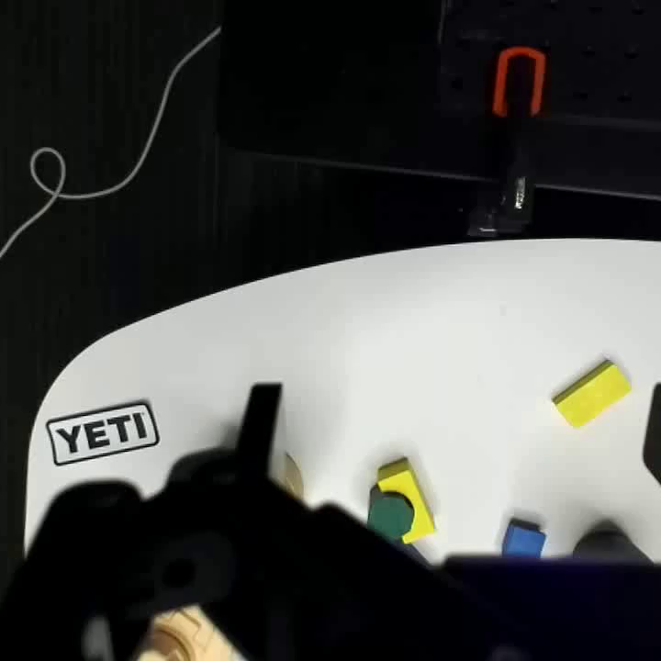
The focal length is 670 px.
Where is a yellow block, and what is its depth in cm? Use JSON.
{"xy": [592, 394], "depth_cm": 57.7}
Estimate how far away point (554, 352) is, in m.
0.586
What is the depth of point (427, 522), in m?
0.587
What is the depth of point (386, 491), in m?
0.585
